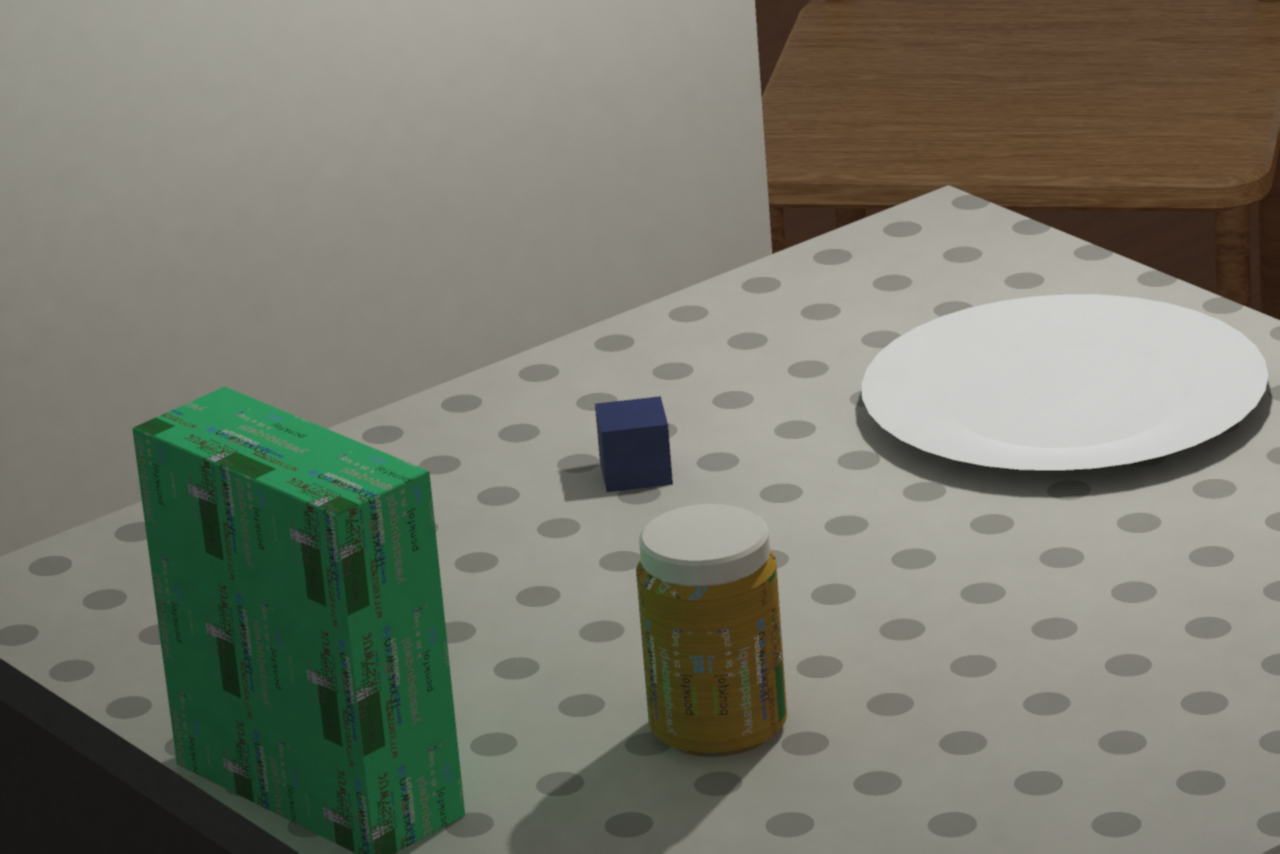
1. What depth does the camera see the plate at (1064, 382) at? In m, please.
around 2.91 meters
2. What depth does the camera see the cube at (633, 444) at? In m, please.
around 2.82 meters
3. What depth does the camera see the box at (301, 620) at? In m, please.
around 2.45 meters
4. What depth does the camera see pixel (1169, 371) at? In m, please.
around 2.91 meters
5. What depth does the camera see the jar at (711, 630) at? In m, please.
around 2.51 meters
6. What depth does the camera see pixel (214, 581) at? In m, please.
around 2.49 meters
